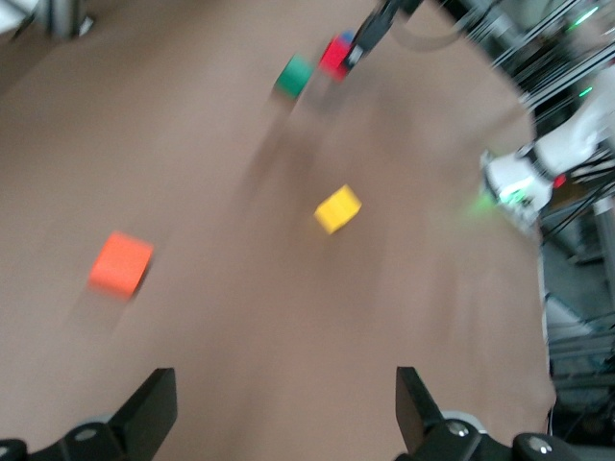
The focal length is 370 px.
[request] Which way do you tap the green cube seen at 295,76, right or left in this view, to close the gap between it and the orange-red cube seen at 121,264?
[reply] Left.
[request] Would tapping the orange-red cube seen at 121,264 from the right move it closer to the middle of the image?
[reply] No.
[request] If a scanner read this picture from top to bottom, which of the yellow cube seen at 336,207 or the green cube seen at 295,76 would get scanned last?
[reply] The yellow cube.
